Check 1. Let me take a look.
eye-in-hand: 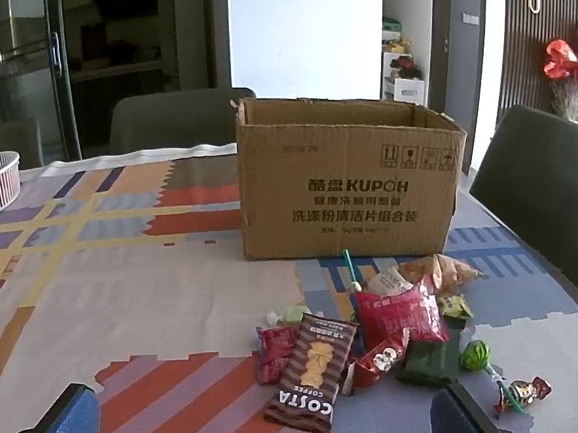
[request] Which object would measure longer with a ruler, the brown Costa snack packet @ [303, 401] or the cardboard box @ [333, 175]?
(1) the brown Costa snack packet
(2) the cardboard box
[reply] 2
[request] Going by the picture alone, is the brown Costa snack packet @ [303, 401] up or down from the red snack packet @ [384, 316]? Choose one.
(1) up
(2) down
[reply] 2
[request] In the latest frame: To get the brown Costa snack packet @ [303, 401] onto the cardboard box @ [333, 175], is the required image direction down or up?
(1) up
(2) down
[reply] 1
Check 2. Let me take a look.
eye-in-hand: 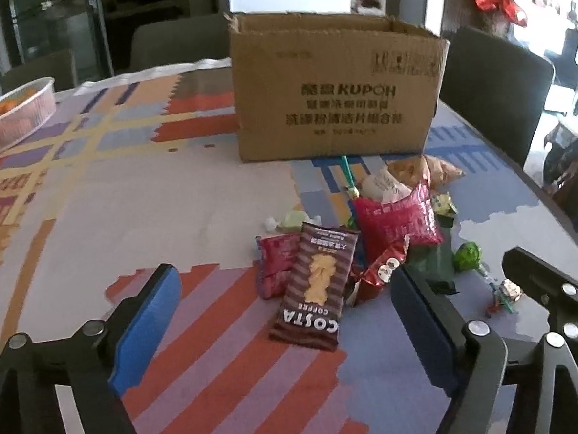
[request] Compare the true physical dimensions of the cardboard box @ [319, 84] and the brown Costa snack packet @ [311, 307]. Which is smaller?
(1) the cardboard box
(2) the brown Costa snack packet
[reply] 2
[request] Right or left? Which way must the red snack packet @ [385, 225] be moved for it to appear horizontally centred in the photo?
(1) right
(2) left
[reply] 2
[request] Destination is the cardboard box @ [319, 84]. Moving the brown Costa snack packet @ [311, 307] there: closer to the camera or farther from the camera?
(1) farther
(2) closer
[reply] 1
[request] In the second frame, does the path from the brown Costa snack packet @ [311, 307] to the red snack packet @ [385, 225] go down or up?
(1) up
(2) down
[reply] 1
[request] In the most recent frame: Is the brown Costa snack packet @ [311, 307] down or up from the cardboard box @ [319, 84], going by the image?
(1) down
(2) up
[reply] 1
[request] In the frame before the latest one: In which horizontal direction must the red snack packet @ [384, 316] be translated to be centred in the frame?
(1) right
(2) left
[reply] 2
